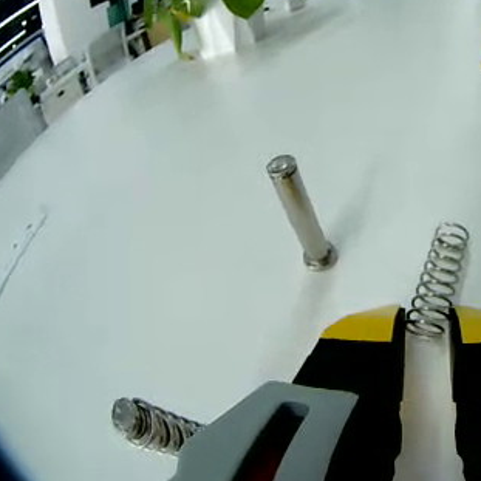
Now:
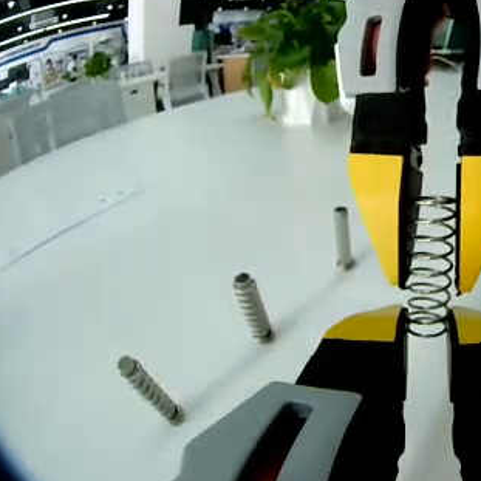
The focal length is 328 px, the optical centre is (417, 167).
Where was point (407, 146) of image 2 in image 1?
moved
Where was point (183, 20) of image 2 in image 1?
[95, 1]
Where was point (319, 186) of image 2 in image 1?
[253, 123]
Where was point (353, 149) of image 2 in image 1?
moved
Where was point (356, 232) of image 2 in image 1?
[323, 184]
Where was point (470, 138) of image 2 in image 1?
moved
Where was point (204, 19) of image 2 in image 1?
out of view
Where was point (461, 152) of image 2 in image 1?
moved
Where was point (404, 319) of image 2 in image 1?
on the gripper
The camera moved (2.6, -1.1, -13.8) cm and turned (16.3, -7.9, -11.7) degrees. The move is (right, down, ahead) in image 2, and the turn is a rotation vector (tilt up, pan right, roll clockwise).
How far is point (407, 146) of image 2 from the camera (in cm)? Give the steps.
Match in image 1: it moved, so can't triangulate
Depth by eye ~ 11.6 cm
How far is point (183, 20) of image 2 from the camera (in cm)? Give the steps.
Match in image 1: (95, 1)
Lens distortion: too large to triangulate
Depth by eye ~ 266.4 cm
